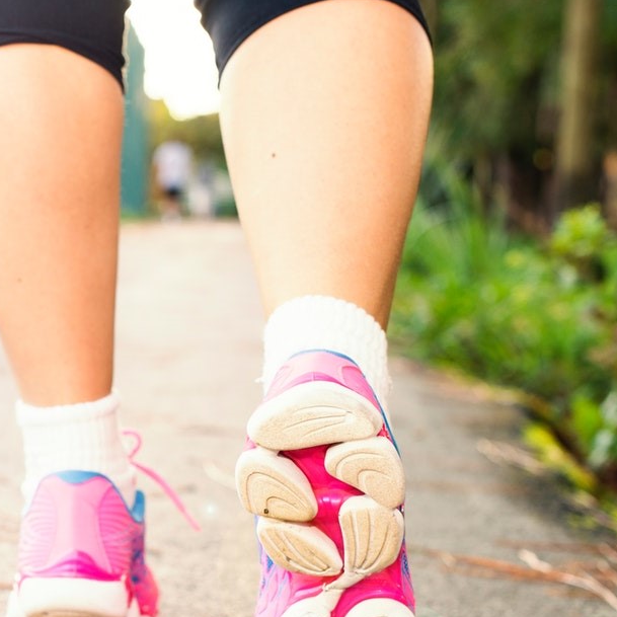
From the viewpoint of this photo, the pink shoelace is 138.6 cm away.
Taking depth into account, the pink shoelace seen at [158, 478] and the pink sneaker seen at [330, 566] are 32.4 cm apart.
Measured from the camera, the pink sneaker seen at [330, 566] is 108.3 cm away.
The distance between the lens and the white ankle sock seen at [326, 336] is 112.2 cm.
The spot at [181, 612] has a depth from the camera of 139.8 cm.
